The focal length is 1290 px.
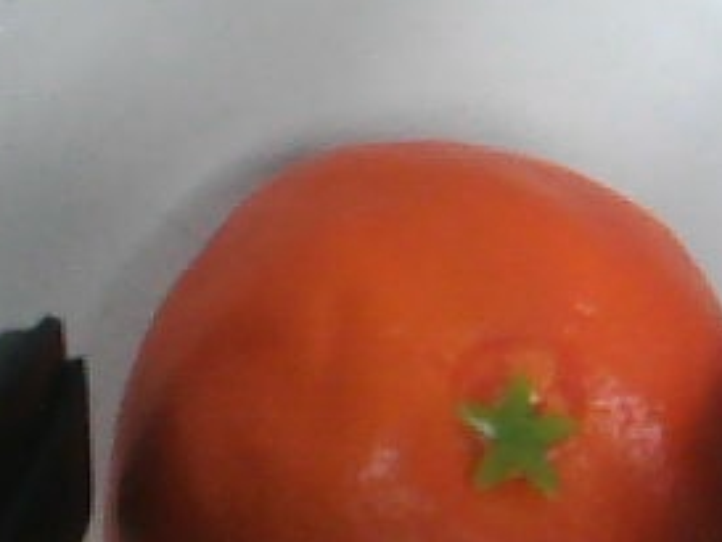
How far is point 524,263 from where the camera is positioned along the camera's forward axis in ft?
0.40

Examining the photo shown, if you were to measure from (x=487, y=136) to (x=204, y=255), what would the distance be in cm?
6.0

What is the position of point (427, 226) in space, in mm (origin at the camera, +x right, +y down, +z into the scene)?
(6, -4, 125)

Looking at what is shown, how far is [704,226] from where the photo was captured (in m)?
0.18

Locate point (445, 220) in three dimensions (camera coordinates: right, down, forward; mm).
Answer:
(8, -5, 125)

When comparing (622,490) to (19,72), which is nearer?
(622,490)

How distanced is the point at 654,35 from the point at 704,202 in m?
0.03

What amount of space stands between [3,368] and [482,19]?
10.2 cm

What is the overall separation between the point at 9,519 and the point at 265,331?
3.0 centimetres

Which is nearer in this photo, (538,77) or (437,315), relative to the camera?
(437,315)

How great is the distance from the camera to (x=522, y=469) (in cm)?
11.5

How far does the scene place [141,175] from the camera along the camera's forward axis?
0.581 feet

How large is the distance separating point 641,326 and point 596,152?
65mm

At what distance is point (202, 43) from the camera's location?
7.09 inches

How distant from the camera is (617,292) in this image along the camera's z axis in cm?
12.4

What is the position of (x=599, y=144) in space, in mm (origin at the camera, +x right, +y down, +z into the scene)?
(34, -18, 184)

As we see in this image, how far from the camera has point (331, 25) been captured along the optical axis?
7.18 inches

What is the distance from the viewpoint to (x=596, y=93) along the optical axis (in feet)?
0.61

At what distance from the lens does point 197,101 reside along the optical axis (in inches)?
7.06

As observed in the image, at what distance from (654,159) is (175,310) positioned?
81 mm
